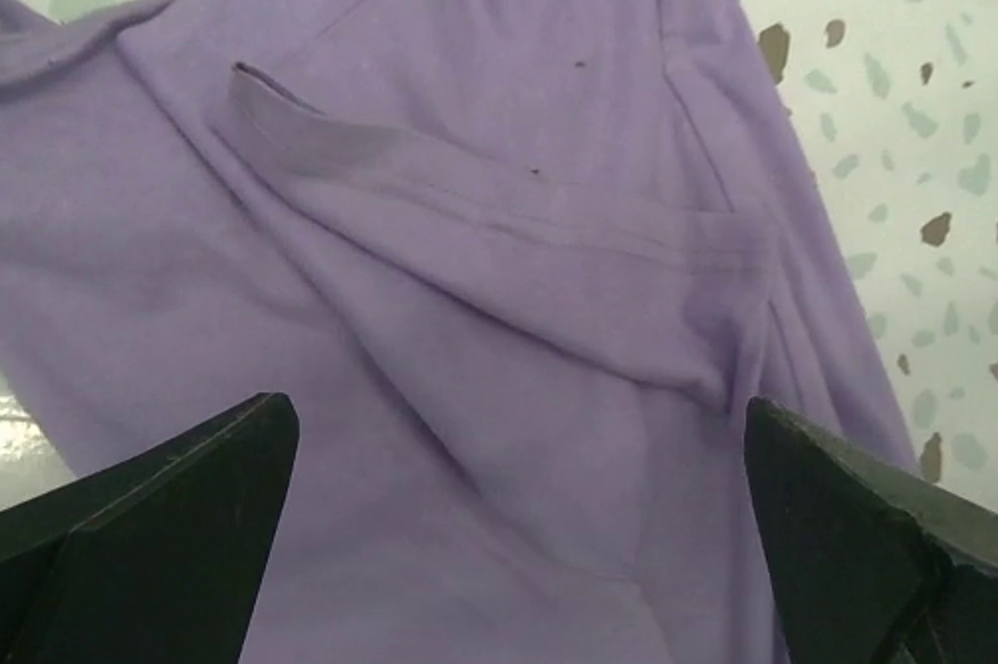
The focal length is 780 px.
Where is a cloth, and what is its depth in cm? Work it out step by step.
Pixel: (449, 175)
Edges: (55, 442), (831, 235)
Span in the image = sqrt((831 - 55)**2 + (442 - 235)**2) = 803 px
Real span ~ 25.3 cm
Distance = focal length * real span / span in the image = 780 * 25.3 / 803 = 24.6 cm
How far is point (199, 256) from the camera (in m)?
0.21
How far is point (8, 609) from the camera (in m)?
0.07
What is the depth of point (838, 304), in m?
0.28
